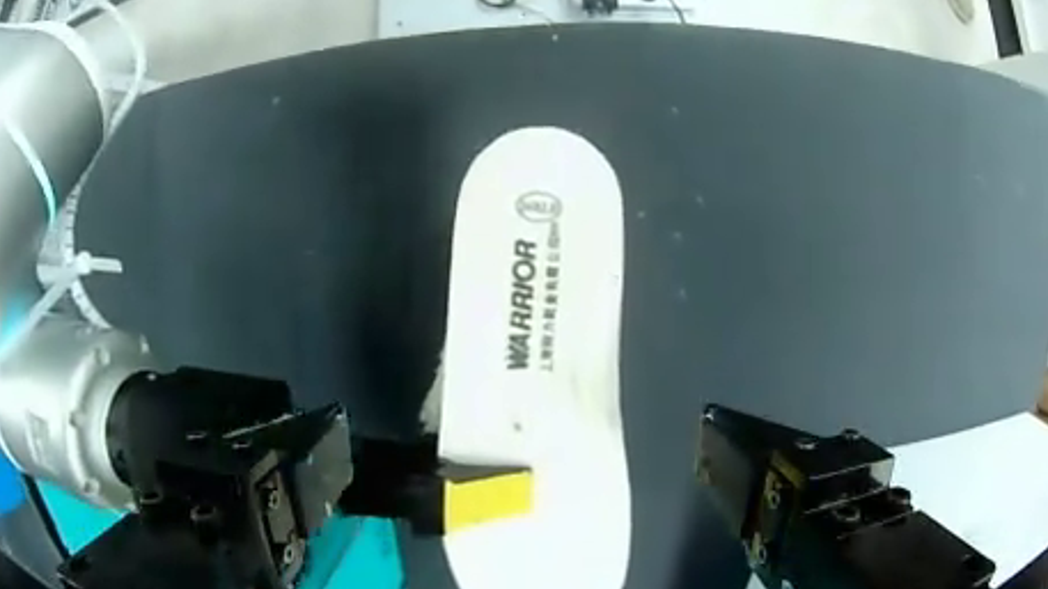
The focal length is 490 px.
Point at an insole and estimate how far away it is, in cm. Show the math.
Location: (530, 370)
Edges: (444, 390), (619, 386)
Size in pixels = √((619 - 444)² + (390 - 386)²) = 175 px
Physical size ≈ 6.9 cm
Distance from the camera = focal length · physical size / size in pixels = 490 · 6.9 / 175 = 19.3 cm
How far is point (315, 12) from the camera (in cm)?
106.3
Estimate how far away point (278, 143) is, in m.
0.35
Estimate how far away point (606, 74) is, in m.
0.32
